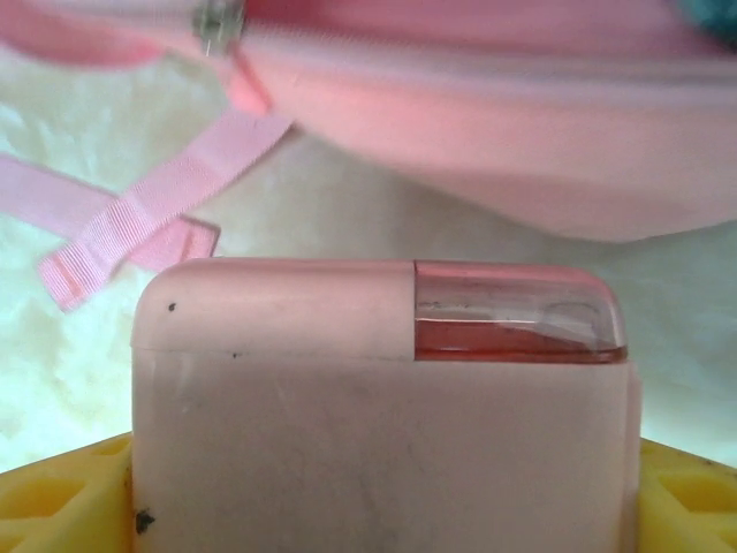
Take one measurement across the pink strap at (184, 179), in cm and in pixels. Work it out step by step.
Real span ≈ 12.3 cm
Edges: (49, 290), (261, 117)
Span in the image = √((261 − 49)² + (290 − 117)²) = 274 px
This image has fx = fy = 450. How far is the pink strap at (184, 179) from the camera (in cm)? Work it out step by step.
Depth = focal length × real span / span in the image = 450 × 12.3 / 274 = 20.2 cm
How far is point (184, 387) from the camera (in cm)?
6.3
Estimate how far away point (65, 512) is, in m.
0.061
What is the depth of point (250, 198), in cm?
19.2
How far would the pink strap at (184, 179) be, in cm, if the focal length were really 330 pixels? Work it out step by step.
Depth = focal length × real span / span in the image = 330 × 12.3 / 274 = 14.8 cm
